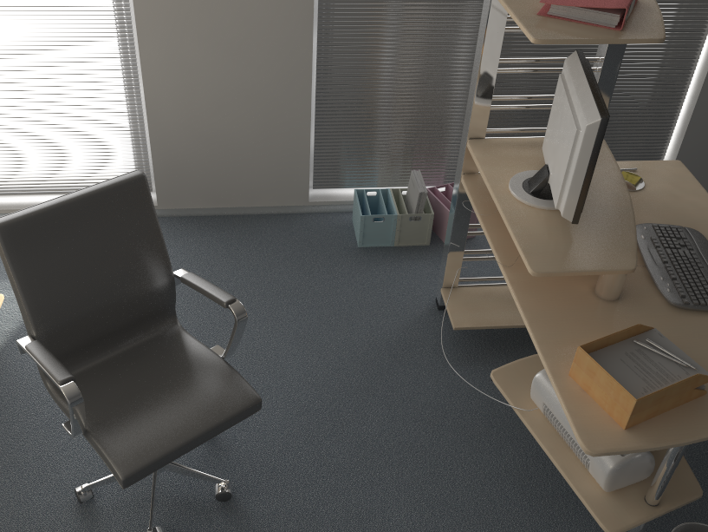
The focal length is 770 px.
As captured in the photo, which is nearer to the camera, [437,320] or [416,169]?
[437,320]

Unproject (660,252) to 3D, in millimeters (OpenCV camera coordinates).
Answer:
(1059, -45, 2702)

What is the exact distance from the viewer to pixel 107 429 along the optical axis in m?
2.22

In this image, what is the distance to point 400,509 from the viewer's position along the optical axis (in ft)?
8.86

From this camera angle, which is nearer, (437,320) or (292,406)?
(292,406)

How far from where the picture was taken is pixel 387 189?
4.00 metres

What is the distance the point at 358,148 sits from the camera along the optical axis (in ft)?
13.3

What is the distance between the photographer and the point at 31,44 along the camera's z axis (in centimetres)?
347

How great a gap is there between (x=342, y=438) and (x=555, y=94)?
1.48 m

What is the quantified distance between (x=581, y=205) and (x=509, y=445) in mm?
1018

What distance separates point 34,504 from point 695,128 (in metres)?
3.64

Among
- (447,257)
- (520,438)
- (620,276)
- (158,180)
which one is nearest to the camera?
(620,276)

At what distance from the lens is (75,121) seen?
3744mm

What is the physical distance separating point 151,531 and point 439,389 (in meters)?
1.28

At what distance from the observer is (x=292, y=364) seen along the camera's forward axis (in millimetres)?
3229

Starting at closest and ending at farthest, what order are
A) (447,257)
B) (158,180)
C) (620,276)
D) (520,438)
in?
1. (620,276)
2. (520,438)
3. (447,257)
4. (158,180)

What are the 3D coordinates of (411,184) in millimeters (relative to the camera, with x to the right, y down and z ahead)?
(290, -414, 3931)

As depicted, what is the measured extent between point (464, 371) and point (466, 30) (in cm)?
164

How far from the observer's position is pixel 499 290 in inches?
137

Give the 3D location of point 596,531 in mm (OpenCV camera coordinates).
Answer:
(838, 917, 2686)

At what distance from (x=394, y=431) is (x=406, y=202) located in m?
1.41

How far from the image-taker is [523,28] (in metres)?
2.36

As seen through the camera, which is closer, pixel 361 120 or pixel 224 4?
pixel 224 4
